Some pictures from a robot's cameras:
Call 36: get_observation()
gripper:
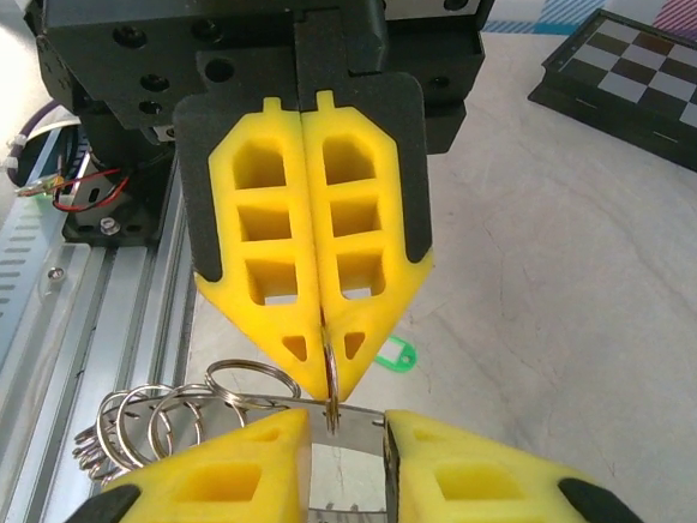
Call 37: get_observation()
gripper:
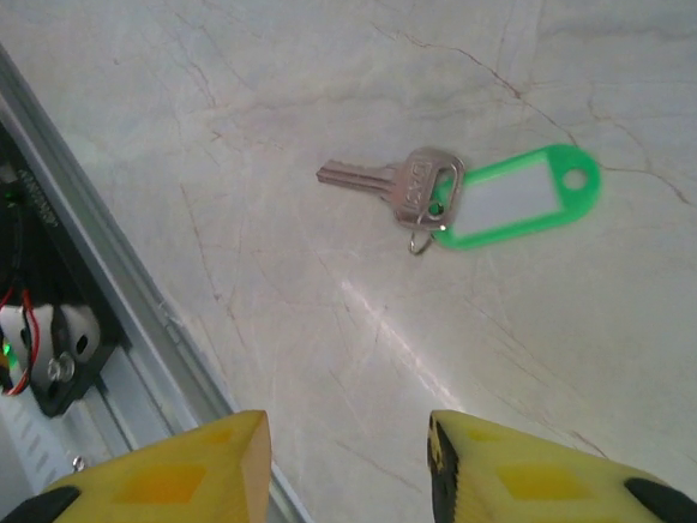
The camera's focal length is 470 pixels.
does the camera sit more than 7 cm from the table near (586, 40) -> yes
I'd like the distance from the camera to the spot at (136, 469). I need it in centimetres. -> 6.9 cm
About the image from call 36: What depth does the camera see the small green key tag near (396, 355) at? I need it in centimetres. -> 31.2 cm
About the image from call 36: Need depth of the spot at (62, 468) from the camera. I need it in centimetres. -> 25.5 cm
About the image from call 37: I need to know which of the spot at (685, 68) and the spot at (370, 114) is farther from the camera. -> the spot at (370, 114)
